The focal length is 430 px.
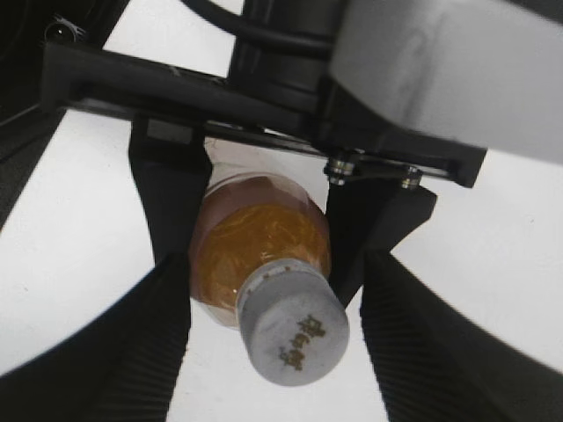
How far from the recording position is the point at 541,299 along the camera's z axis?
401 millimetres

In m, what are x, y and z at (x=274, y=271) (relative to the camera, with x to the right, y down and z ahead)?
(-0.003, 0.022, 0.125)

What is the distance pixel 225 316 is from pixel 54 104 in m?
0.084

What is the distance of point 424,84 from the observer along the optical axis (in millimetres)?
62

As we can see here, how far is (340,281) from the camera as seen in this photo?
172 millimetres

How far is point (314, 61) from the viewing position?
0.370ft

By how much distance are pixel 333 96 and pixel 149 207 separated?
62 mm

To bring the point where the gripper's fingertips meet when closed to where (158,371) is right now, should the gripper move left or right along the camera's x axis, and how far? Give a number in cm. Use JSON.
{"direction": "left", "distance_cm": 2.5}

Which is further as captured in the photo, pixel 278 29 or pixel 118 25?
pixel 118 25

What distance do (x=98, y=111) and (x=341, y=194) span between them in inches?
3.88

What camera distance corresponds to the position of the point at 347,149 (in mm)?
125

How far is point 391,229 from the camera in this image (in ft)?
0.518

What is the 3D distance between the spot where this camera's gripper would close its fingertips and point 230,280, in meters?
0.027

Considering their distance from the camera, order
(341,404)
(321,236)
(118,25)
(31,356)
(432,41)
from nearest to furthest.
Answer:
(432,41)
(321,236)
(118,25)
(31,356)
(341,404)

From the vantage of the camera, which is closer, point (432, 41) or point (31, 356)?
point (432, 41)

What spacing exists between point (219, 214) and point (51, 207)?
20.0 cm

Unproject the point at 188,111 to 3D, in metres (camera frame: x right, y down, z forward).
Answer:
(-0.029, -0.025, 0.130)

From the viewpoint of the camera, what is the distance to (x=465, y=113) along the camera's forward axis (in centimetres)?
6.5

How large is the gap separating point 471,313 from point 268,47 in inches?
13.96

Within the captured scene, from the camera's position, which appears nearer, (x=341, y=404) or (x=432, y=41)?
(x=432, y=41)

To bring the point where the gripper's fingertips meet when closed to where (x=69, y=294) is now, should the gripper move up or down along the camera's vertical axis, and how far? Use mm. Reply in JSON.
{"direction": "down", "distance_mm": 46}

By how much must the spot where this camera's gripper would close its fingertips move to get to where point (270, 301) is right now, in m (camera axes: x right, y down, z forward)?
(-0.002, 0.002, -0.009)

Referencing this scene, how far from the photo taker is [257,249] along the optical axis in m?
0.142

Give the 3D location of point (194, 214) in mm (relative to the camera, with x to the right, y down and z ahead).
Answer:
(-27, 6, 130)

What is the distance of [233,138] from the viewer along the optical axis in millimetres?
146

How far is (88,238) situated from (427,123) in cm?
29.3

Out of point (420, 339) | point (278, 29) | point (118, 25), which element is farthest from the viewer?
point (118, 25)
